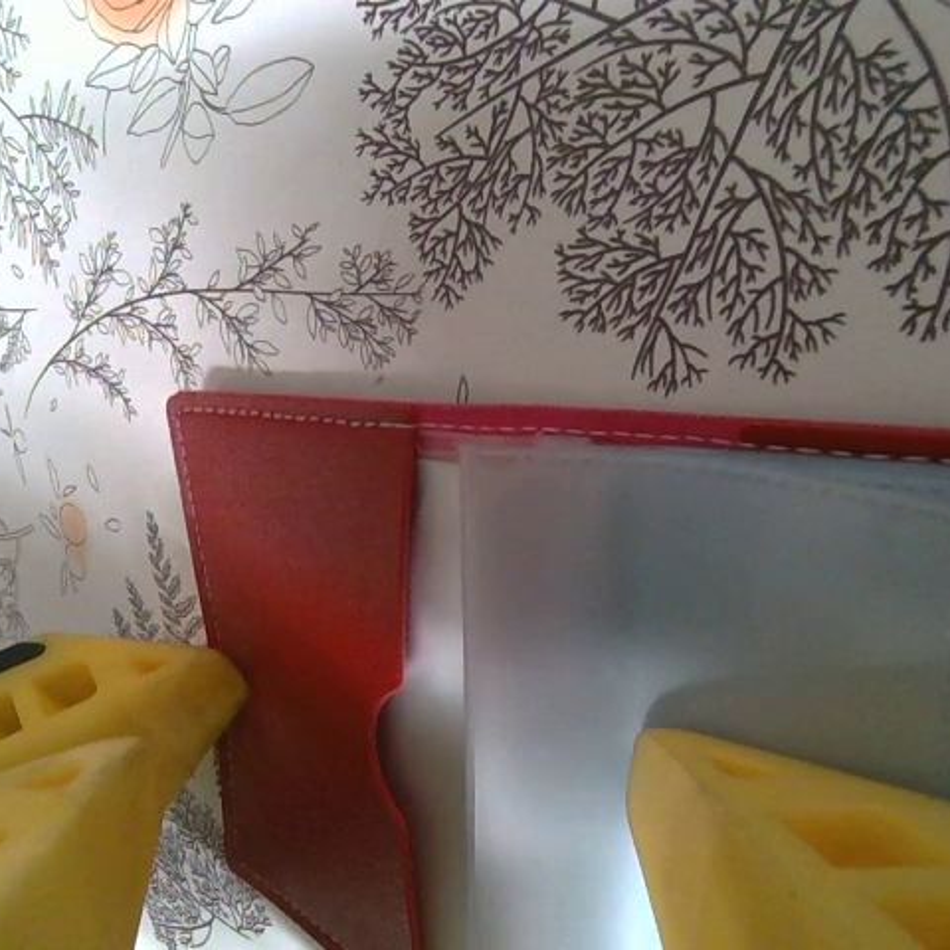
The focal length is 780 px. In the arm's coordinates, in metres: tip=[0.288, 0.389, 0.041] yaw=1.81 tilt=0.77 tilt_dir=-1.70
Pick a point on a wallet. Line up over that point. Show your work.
Wallet: pixel (456, 598)
Going straight down, the gripper lands at: (506, 697)
Error right in the picture ≈ -0.008 m
Error up in the picture ≈ 0.013 m
Picture right, in the arm's axes = (cos(yaw), sin(yaw)) = (cos(1.81), sin(1.81)) = (-0.237, 0.972)
Picture up, in the arm's axes = (-sin(yaw), cos(yaw)) = (-0.972, -0.237)
Move = error right × picture right + error up × picture up = -0.008 × (-0.237, 0.972) + 0.013 × (-0.972, -0.237) = (-0.011, -0.011) m
Goal = tip + move = (0.288, 0.389) + (-0.011, -0.011) = (0.277, 0.378) m
Length of the move = √((-0.011)² + (-0.011)²) = 0.016 m
Already lined up (within 0.02 m)? 0.016 < 0.02, so yes
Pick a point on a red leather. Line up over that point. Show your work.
Red leather: pixel (297, 485)
Going straight down, the gripper lands at: (506, 697)
Error right in the picture ≈ -0.039 m
Error up in the picture ≈ 0.027 m
Picture right, in the arm's axes = (cos(yaw), sin(yaw)) = (cos(1.81), sin(1.81)) = (-0.237, 0.972)
Picture up, in the arm's axes = (-sin(yaw), cos(yaw)) = (-0.972, -0.237)
Move = error right × picture right + error up × picture up = -0.039 × (-0.237, 0.972) + 0.027 × (-0.972, -0.237) = (-0.017, -0.044) m
Goal = tip + move = (0.288, 0.389) + (-0.017, -0.044) = (0.271, 0.345) m
Length of the move = √((-0.017)² + (-0.044)²) = 0.047 m
Already lined up (within 0.02 m)? 0.047 ≥ 0.02, so no
